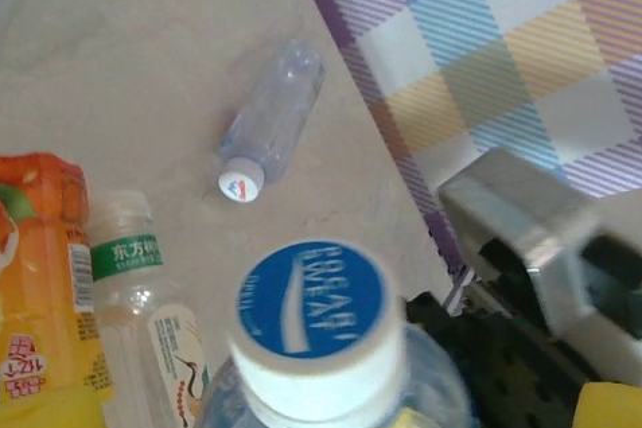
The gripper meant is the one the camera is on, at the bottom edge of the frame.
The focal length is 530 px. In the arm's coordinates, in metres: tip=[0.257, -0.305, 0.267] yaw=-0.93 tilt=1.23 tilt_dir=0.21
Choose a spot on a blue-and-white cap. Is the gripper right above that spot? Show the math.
Blue-and-white cap: at (312, 298)
Spot straight below the gripper: (338, 413)
Gap right in the picture ≈ -0.017 m
Gap up in the picture ≈ 0.014 m
Picture right, in the arm's axes = (cos(yaw), sin(yaw)) = (cos(-0.93), sin(-0.93)) = (0.598, -0.802)
Picture up, in the arm's axes = (-sin(yaw), cos(yaw)) = (0.802, 0.598)
Move = gap right · picture right + gap up · picture up = -0.017 · (0.598, -0.802) + 0.014 · (0.802, 0.598) = (0.001, 0.022) m
Target = tip + move = (0.257, -0.305) + (0.001, 0.022) = (0.258, -0.283) m
Distance to move = √(0.001² + 0.022²) = 0.022 m
Lined up (within 0.02 m)? 0.022 ≥ 0.02, so no
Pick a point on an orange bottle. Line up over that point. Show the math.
Orange bottle: at (19, 279)
Spot straight below the gripper: (338, 413)
Gap right in the picture ≈ -0.005 m
Gap up in the picture ≈ 0.082 m
Picture right, in the arm's axes = (cos(yaw), sin(yaw)) = (cos(-0.93), sin(-0.93)) = (0.598, -0.802)
Picture up, in the arm's axes = (-sin(yaw), cos(yaw)) = (0.802, 0.598)
Move = gap right · picture right + gap up · picture up = -0.005 · (0.598, -0.802) + 0.082 · (0.802, 0.598) = (0.063, 0.053) m
Target = tip + move = (0.257, -0.305) + (0.063, 0.053) = (0.320, -0.252) m
Distance to move = √(0.063² + 0.053²) = 0.082 m
Lined up before moving (within 0.02 m)? 0.082 ≥ 0.02, so no
